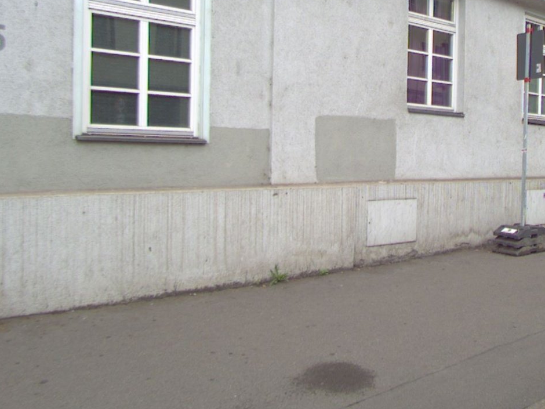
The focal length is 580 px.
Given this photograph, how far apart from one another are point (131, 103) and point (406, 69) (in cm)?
375

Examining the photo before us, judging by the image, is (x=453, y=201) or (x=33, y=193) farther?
(x=453, y=201)

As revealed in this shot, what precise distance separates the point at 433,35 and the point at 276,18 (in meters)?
2.57

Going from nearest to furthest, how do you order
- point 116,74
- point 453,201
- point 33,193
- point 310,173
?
point 33,193 → point 116,74 → point 310,173 → point 453,201

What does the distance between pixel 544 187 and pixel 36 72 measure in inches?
282

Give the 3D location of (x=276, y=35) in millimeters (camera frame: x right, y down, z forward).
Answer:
(47, -1715, 6010)

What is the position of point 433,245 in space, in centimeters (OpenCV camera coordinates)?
(209, 52, 729)

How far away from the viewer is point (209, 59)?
5.69 m

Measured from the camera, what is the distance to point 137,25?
540cm

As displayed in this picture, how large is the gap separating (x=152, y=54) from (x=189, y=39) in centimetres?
40

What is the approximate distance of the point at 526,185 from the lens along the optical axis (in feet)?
24.6

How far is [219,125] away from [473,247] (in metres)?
4.01

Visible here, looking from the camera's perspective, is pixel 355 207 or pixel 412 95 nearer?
pixel 355 207

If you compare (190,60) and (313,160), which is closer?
(190,60)

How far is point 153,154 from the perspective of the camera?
5.49 meters

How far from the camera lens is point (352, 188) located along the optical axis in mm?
6488

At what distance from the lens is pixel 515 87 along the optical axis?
819 cm

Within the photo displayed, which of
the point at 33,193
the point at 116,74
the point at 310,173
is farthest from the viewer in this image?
the point at 310,173

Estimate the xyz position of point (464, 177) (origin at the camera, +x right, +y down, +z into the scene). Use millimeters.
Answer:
(2631, -343, 7612)

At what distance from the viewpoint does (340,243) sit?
6433 mm

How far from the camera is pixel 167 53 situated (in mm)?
5558

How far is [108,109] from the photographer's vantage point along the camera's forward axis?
5.37 m

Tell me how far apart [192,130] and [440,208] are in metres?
3.42
